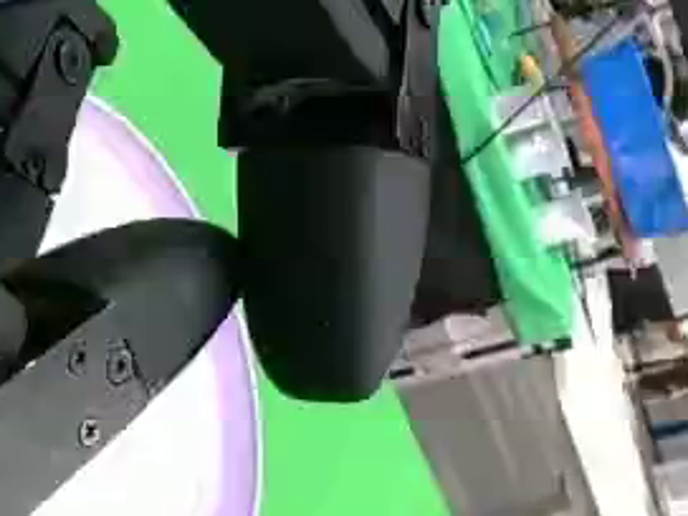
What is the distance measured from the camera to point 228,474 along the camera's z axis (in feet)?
1.397

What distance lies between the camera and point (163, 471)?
1.270 ft

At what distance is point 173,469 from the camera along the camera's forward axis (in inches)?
15.51

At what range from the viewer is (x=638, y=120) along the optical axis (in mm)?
1521

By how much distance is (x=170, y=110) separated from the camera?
502 millimetres

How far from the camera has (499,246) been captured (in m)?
1.446
